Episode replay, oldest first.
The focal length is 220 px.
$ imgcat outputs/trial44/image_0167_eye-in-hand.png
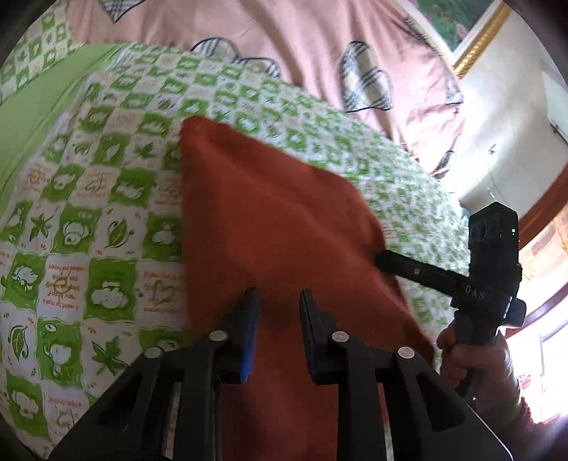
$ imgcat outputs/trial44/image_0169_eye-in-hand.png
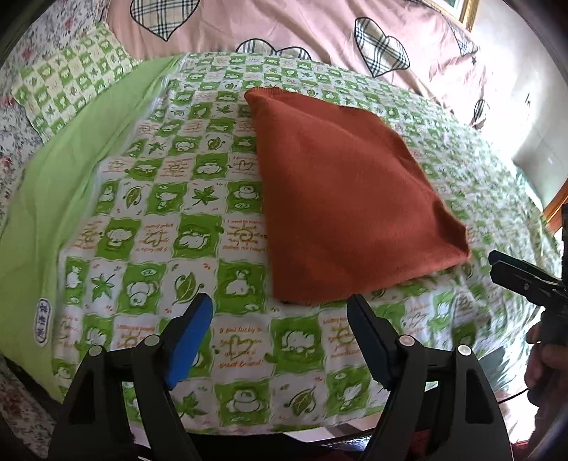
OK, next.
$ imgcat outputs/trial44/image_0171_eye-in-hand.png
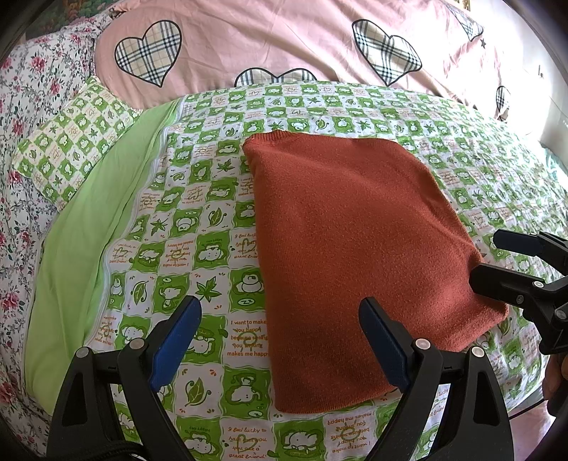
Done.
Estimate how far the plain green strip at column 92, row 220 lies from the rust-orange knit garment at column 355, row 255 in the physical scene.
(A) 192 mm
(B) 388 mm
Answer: (B) 388 mm
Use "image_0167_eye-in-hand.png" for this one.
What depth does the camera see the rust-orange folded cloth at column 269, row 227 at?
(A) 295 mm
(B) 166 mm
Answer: (B) 166 mm
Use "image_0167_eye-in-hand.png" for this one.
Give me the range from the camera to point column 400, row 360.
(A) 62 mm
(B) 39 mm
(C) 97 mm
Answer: (A) 62 mm
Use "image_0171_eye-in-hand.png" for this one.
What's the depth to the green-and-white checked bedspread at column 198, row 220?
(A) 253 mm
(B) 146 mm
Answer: (A) 253 mm
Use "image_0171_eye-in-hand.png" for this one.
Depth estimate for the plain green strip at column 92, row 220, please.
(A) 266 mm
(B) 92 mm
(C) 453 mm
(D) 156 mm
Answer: (A) 266 mm
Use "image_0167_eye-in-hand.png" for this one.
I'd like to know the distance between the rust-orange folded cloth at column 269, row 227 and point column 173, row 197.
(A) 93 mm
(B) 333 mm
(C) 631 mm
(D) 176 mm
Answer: (A) 93 mm
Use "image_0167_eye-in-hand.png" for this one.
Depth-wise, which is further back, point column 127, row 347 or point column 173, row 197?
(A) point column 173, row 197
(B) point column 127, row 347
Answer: (A) point column 173, row 197
